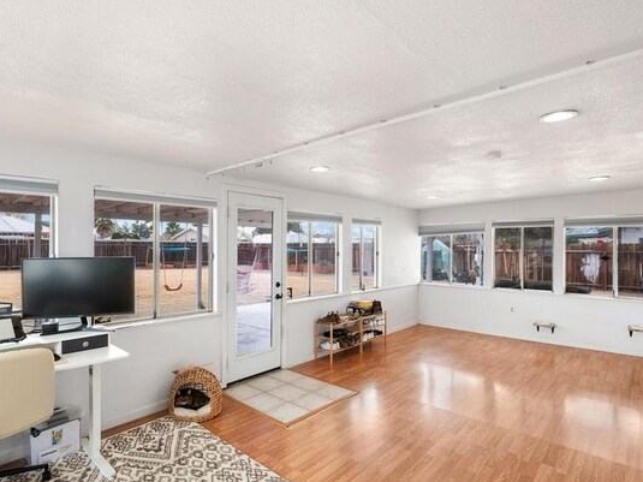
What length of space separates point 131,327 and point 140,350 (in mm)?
230

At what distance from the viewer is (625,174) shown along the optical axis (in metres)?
4.24

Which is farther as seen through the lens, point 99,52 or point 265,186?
point 265,186

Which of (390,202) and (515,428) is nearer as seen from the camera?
(515,428)

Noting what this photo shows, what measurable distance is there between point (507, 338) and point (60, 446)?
6.33 m

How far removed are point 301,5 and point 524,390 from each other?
4358 millimetres

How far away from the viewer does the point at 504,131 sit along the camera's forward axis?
2626mm

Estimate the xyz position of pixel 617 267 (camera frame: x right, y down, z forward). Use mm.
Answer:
(4352, 403, 5717)

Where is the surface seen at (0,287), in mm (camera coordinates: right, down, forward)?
(-2416, 353, 2611)

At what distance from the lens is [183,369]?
138 inches

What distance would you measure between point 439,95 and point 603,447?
9.75ft

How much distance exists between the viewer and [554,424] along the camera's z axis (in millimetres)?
3276

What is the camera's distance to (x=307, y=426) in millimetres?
3140

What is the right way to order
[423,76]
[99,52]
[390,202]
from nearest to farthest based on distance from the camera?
[99,52] → [423,76] → [390,202]

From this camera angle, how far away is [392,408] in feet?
11.7

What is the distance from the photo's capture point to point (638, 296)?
557 centimetres

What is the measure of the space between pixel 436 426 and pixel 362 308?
2.40 metres

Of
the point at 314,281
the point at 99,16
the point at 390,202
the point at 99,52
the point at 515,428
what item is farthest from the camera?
the point at 390,202

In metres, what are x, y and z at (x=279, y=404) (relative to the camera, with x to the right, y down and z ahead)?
(-0.42, 1.62, 3.55)

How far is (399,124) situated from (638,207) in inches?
192

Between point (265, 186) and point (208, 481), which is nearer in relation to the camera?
point (208, 481)

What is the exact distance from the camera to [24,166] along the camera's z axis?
2.66 m

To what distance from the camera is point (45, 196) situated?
282cm
